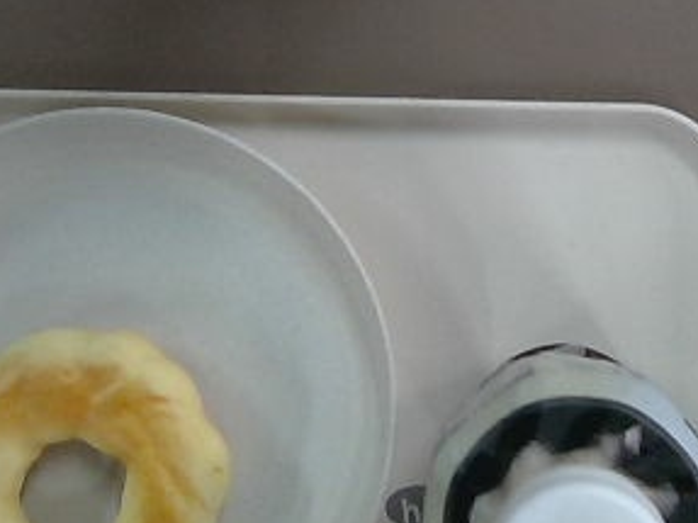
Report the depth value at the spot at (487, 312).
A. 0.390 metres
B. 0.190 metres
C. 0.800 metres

A

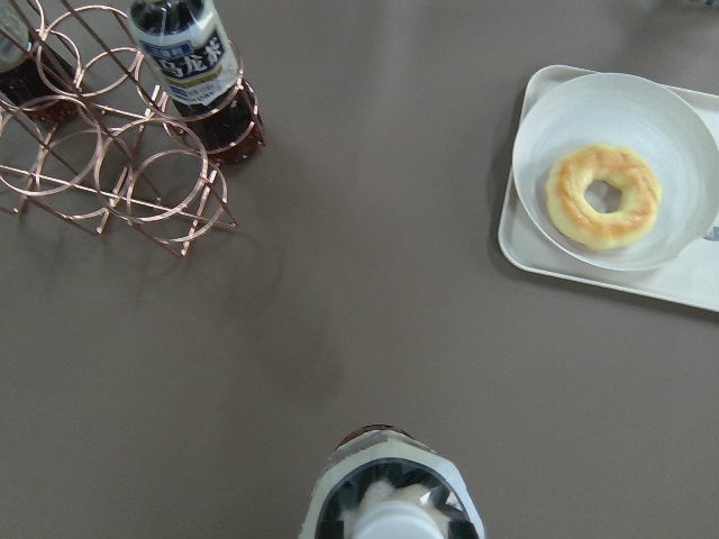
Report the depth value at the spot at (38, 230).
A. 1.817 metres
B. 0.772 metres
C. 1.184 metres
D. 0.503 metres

D

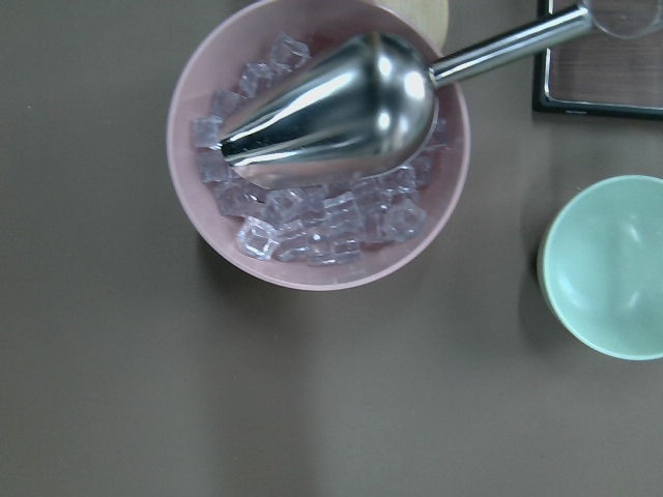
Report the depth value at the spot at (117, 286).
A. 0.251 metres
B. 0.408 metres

B

